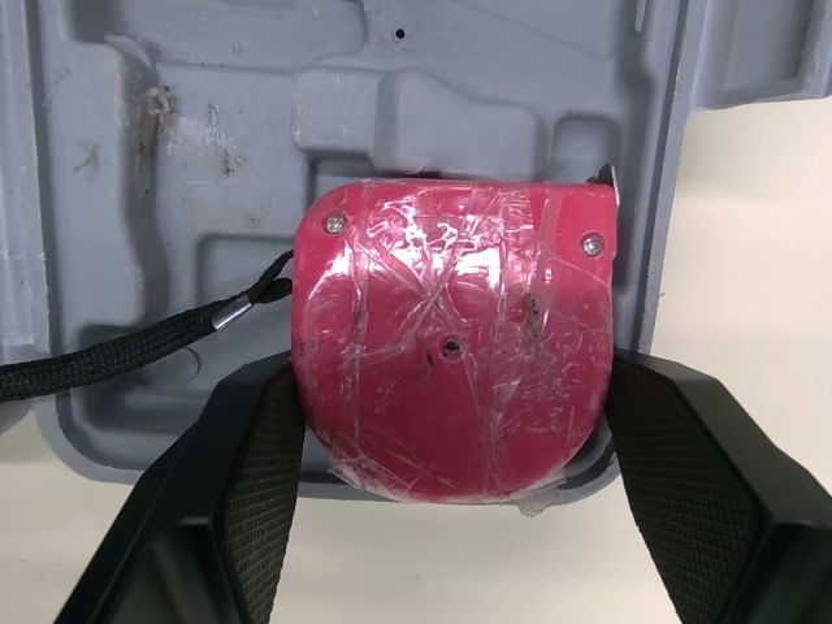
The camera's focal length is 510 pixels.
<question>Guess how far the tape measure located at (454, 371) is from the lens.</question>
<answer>The tape measure located at (454, 371) sits about 8.6 centimetres away.</answer>
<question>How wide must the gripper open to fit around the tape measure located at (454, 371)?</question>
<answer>I'd put it at 5.6 centimetres.</answer>
